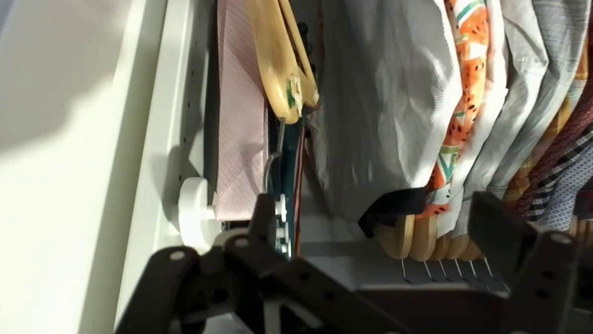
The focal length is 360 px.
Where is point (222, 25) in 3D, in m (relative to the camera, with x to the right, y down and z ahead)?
(-0.057, -0.111, 0.282)

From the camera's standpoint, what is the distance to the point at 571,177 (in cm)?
43.0

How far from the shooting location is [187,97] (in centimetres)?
28.8

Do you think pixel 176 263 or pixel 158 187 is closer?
pixel 176 263

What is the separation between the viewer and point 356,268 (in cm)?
76.5

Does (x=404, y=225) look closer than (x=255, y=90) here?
No

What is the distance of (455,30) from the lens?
39.6cm

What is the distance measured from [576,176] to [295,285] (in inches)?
18.80

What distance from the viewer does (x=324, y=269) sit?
2.511 ft

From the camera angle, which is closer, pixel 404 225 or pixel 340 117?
pixel 404 225

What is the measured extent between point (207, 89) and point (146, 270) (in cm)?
26.3

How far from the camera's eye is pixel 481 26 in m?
0.397

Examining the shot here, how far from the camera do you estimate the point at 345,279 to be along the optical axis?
0.759 metres

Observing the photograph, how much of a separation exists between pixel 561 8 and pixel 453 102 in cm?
14.3

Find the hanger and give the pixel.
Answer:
(270, 50)

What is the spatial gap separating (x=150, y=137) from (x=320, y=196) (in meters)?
0.588

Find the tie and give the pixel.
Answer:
(239, 109)

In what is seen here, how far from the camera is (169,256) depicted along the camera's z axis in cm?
10.7

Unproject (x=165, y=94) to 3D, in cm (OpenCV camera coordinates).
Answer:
(-9.6, -5.4, 26.6)
